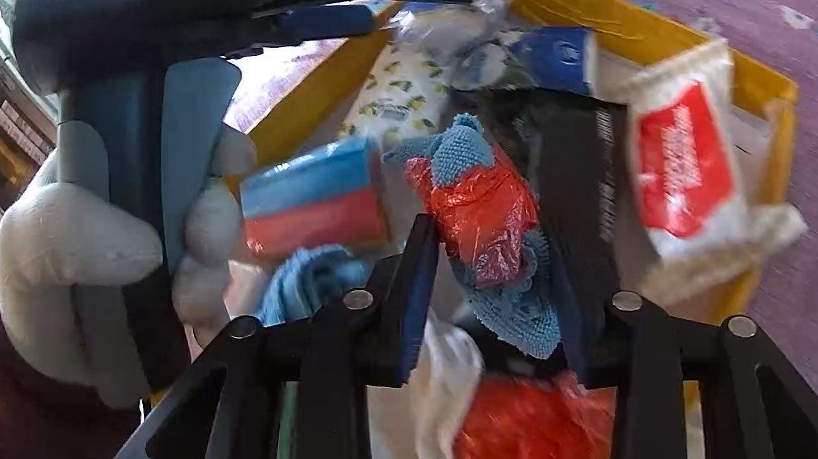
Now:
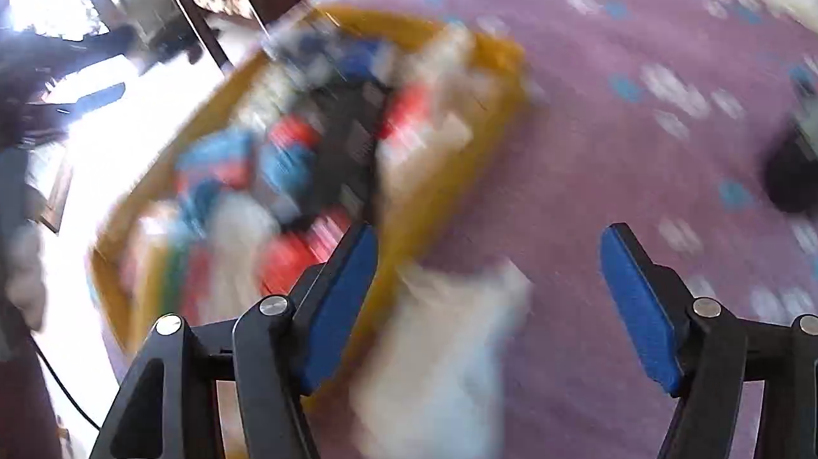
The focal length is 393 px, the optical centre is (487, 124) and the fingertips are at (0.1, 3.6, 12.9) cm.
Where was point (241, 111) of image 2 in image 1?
[356, 117]
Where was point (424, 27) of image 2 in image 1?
[641, 19]
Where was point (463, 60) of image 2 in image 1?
[728, 88]
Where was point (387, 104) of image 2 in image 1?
[622, 133]
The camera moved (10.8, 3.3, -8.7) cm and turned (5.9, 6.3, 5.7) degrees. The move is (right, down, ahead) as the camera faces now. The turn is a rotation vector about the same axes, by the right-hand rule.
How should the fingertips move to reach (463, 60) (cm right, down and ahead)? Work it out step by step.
Match in image 1: (728, 88)
Lens distortion: too large to triangulate
Estimated depth ≈ 25.4 cm
Right of the camera = (x - centre x) · depth / focal length = (463 - 487) · 25.4 / 393 = -1.6 cm
Down from the camera = (y - centre y) · depth / focal length = (60 - 124) · 25.4 / 393 = -4.1 cm
From the fingertips = (right, down, depth) - fingertips = (-1.6, -4.1, 25.4) - (0.1, 3.6, 12.9) = (-1.7, -7.7, 12.5) cm
Between the fingers? no
